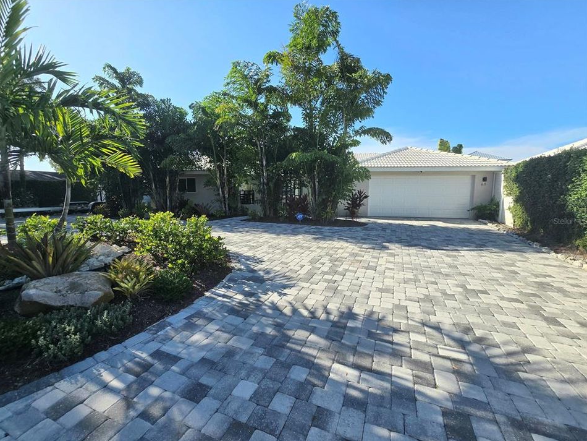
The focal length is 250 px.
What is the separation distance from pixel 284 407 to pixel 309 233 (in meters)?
6.71

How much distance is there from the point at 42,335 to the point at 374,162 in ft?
46.3

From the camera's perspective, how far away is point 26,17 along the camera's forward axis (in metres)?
3.13

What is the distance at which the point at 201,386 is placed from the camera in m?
1.93

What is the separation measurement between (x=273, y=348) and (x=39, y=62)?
4392mm

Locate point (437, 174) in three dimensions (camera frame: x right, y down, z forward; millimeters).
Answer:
(7373, -2409, 12992)

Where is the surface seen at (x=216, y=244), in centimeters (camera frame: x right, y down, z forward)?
(-146, 43, 473)

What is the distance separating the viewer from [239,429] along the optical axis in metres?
1.60

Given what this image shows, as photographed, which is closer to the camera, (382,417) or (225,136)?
(382,417)

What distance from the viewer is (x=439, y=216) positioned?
13190 mm

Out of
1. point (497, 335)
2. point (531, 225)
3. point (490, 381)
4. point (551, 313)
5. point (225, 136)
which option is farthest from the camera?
point (225, 136)

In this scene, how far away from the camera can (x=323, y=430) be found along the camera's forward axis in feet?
5.27

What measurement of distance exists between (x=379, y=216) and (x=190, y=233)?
11402 mm

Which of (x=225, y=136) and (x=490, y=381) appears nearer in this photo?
(x=490, y=381)

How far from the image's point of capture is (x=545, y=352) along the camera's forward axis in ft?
7.90

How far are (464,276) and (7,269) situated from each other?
678cm

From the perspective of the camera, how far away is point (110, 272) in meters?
3.31

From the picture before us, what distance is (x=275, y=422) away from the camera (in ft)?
5.43

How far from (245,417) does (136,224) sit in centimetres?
467

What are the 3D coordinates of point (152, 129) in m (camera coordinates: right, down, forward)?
(-6.67, -4.30, 11.81)

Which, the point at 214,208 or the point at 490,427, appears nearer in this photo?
the point at 490,427

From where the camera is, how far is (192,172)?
14.8 meters

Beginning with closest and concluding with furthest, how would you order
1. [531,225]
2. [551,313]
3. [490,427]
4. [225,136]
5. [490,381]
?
[490,427], [490,381], [551,313], [531,225], [225,136]
